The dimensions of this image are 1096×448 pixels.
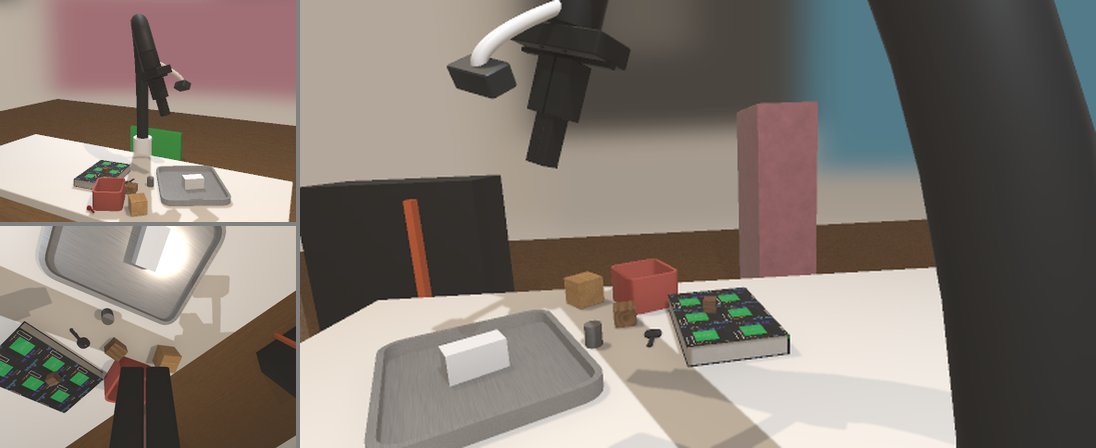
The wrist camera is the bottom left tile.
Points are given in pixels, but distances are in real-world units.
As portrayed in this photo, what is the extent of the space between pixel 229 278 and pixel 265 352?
5.625 feet

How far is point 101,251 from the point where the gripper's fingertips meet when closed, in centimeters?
24.3

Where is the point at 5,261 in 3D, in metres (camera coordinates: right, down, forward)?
(-0.210, -0.111, 0.244)

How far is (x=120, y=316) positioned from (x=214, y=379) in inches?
67.54

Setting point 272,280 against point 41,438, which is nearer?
point 272,280

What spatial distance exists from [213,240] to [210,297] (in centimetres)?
11.0

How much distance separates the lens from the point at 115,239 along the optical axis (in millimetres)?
264

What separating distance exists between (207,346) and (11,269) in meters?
0.43

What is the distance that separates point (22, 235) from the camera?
23.4 cm

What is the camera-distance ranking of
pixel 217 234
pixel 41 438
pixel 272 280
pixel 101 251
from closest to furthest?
pixel 101 251 < pixel 217 234 < pixel 272 280 < pixel 41 438

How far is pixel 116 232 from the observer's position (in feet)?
0.85

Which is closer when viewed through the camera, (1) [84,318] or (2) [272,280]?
(1) [84,318]

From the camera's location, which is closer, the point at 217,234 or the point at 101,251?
the point at 101,251

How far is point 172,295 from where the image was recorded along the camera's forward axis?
1.100 ft

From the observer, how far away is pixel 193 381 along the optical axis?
1707 mm

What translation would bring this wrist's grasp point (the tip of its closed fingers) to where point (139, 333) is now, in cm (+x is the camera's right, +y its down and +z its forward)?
(-1.6, -3.3, 25.9)

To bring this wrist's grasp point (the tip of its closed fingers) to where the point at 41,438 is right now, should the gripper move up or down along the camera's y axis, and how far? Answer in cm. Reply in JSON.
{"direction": "down", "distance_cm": 23.9}

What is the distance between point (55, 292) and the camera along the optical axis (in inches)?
11.01

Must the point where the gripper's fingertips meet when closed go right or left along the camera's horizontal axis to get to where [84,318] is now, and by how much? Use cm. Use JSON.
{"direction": "left", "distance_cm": 11.9}

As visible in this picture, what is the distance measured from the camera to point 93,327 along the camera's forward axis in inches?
12.86

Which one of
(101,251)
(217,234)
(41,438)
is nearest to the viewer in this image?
(101,251)

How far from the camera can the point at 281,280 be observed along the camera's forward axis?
39.5 centimetres

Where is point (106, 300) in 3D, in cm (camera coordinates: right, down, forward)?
(-7.3, -6.4, 28.9)

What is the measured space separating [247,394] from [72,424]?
7.442ft

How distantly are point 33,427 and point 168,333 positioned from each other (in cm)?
40.3

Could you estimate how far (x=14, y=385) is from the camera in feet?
1.03

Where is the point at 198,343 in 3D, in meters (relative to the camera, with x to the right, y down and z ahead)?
(0.128, 0.018, 0.421)
